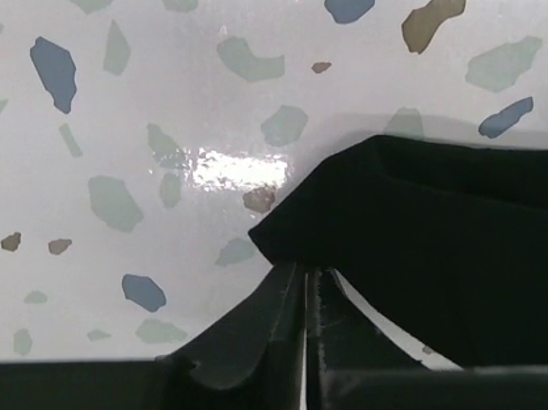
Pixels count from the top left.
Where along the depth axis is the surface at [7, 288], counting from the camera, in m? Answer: 0.186 meters
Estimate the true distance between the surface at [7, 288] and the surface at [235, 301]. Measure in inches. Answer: 3.1 inches
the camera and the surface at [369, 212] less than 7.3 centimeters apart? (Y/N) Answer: N
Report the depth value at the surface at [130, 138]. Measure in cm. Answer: 15.8 centimeters
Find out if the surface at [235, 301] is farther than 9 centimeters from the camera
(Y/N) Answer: Y
